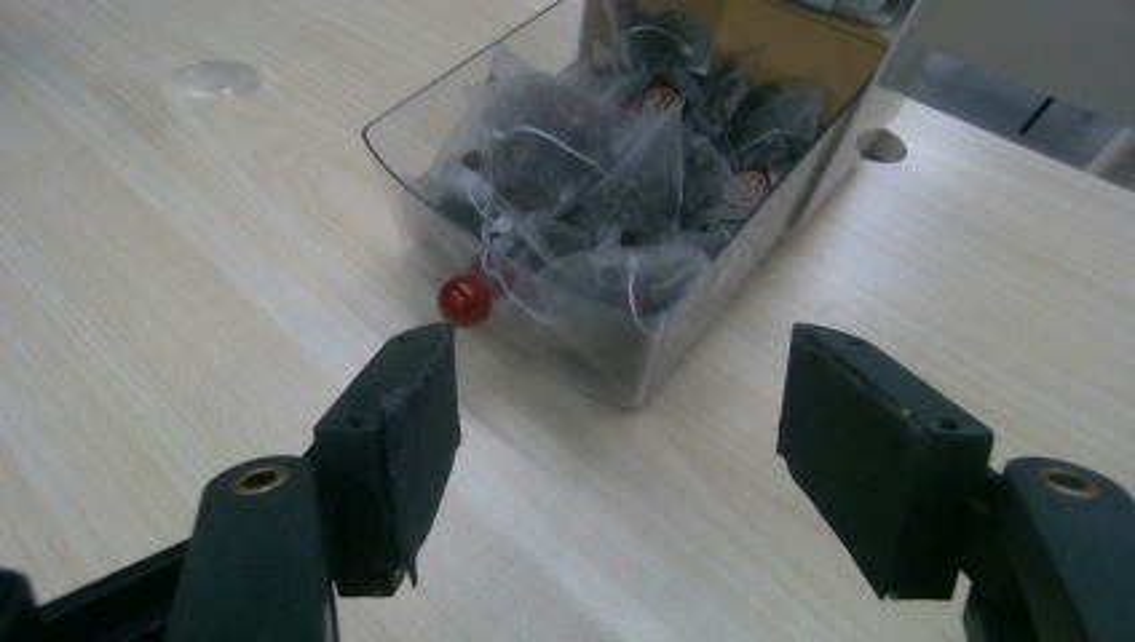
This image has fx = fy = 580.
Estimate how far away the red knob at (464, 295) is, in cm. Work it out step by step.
True size ≈ 1.7 cm
Edges: (448, 279), (486, 317)
Apparent size = √((486 − 448)² + (317 − 279)²) = 54 px
Depth = focal length × true size / apparent size = 580 × 1.7 / 54 = 18.3 cm
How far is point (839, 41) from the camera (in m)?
0.218
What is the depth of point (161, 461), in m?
0.175
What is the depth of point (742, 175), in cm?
22.2
